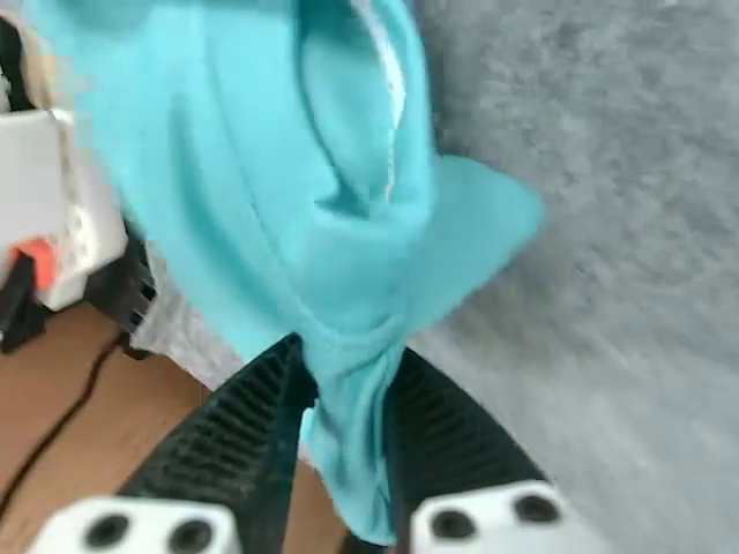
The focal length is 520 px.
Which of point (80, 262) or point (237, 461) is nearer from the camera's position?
point (237, 461)

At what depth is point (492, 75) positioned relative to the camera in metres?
0.141

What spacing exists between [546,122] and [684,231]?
0.153ft

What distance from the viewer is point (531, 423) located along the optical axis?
0.589ft

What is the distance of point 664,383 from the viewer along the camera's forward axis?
0.521ft

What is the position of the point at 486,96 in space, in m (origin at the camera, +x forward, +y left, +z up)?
(0.143, -0.034, 0.047)

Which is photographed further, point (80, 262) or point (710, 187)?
point (80, 262)

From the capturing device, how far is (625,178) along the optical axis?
0.140 metres

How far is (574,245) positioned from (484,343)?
0.143 ft

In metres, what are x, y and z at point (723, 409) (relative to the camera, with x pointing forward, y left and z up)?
(0.156, -0.107, -0.041)

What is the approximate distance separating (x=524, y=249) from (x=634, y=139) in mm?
41

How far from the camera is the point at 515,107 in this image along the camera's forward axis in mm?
142

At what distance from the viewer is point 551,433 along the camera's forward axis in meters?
0.178

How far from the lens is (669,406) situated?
0.161 meters

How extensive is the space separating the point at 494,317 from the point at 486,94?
69 mm

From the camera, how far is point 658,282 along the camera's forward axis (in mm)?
148

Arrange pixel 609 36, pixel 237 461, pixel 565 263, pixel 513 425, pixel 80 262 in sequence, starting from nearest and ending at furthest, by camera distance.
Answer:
pixel 237 461
pixel 609 36
pixel 565 263
pixel 513 425
pixel 80 262
